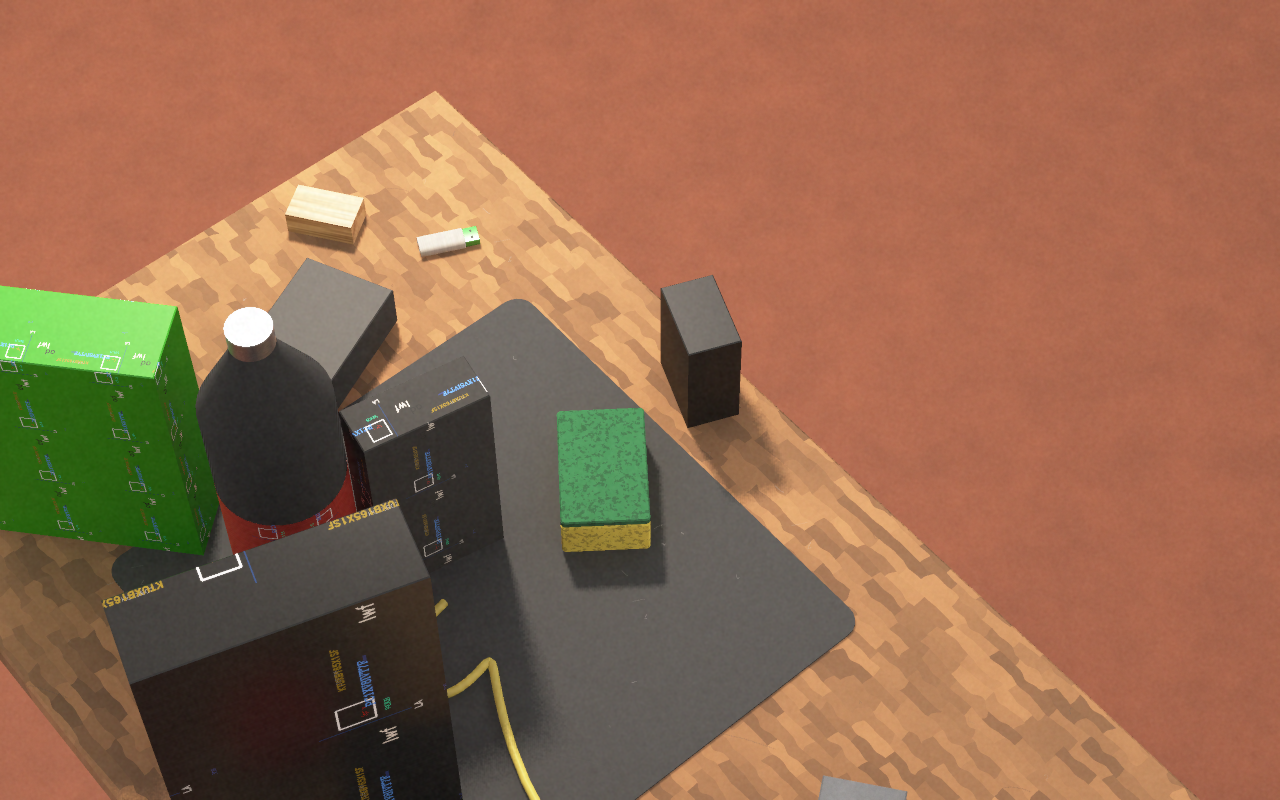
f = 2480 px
Q: I'd like the distance from the camera to the box at (430, 460). Give it in m.
A: 1.67 m.
Q: I'd like the distance from the camera to the plug at (448, 241). Give it in m.
A: 1.94 m.
Q: I'd like the distance from the camera to the bottle at (271, 436). Give it in m.
A: 1.54 m.
